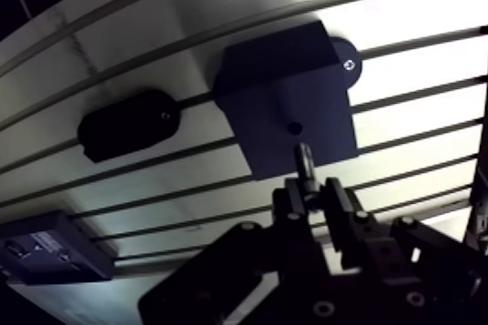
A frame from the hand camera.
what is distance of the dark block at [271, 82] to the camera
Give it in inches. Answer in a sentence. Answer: Seen from the camera, the dark block at [271, 82] lies at a depth of 7.7 inches.
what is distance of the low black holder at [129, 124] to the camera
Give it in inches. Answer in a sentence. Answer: Seen from the camera, the low black holder at [129, 124] lies at a depth of 11.1 inches.
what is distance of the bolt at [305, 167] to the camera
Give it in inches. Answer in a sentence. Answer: Seen from the camera, the bolt at [305, 167] lies at a depth of 7.5 inches.
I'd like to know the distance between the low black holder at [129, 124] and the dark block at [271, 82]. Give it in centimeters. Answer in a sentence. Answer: The straight-line distance between the low black holder at [129, 124] and the dark block at [271, 82] is 14.4 centimeters.
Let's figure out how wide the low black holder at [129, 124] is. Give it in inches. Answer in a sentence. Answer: The estimated width of the low black holder at [129, 124] is 1.8 inches.
